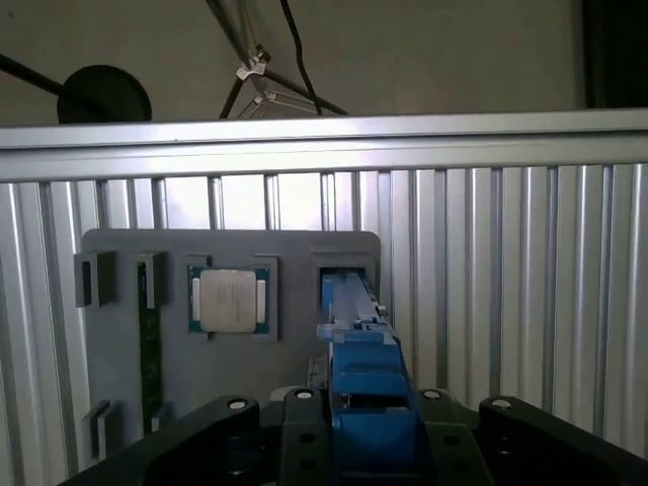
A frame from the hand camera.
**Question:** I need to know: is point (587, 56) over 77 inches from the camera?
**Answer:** no

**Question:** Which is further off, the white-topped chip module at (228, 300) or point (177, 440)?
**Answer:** the white-topped chip module at (228, 300)

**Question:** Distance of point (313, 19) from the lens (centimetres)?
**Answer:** ~106.8 centimetres

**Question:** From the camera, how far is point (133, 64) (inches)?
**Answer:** ~42.4 inches

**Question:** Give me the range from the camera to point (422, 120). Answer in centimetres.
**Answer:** ~28.1 centimetres

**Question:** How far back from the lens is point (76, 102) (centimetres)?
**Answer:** ~100.6 centimetres

